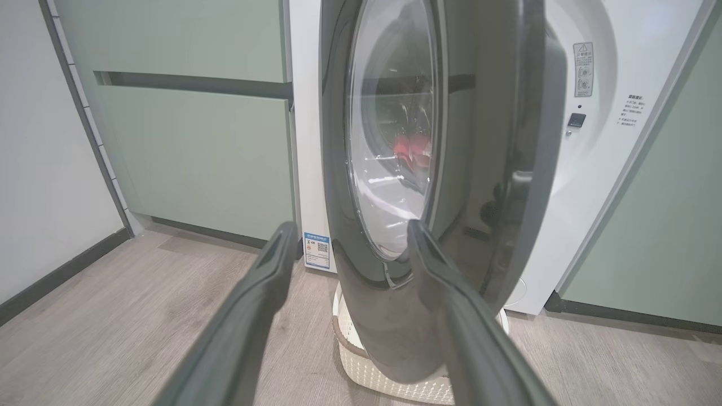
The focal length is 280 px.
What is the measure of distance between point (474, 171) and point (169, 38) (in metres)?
0.75

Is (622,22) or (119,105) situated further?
(119,105)

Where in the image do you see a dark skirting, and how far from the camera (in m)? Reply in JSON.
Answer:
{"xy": [69, 272], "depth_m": 0.762}

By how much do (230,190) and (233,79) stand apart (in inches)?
11.19

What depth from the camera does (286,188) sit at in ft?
2.28

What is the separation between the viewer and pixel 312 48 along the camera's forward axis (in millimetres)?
501

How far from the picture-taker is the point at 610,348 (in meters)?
0.66

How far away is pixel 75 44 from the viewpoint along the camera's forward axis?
62.8 centimetres

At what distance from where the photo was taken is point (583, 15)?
15.75 inches

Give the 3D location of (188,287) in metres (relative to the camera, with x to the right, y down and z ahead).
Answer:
(-0.485, 0.207, 0.767)

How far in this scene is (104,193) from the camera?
2.704 ft

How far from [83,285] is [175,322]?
34.5 cm

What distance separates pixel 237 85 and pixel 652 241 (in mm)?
946

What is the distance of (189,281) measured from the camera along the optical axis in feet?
2.59

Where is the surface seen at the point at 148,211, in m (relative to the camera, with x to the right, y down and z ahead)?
(-0.691, -0.009, 0.880)

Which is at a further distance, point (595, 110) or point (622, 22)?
point (595, 110)

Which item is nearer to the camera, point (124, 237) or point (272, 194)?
point (272, 194)

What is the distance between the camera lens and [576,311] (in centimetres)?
72.4
